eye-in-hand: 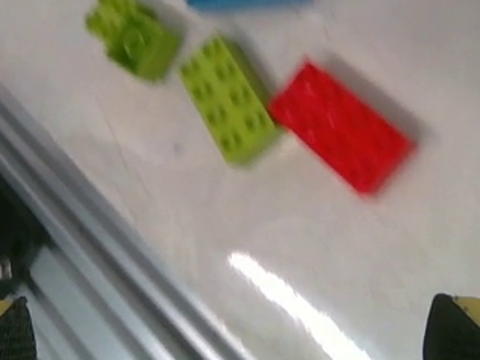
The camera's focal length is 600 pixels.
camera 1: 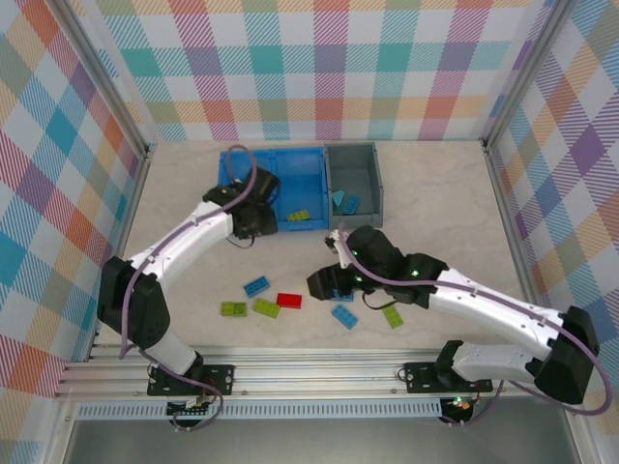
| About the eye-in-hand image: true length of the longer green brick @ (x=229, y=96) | 7 centimeters |
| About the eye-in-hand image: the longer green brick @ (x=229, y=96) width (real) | 3 centimeters |
